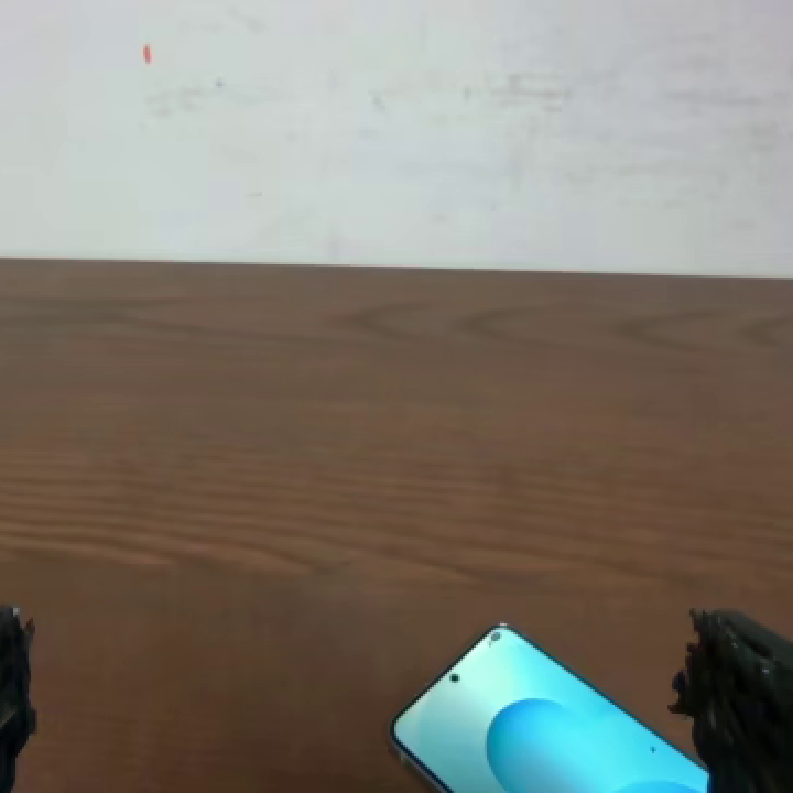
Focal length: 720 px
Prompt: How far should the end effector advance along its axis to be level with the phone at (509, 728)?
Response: Still 10.4cm.

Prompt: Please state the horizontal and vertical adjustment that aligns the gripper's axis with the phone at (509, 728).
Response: Go 5.5cm to the right and 14.2cm down.

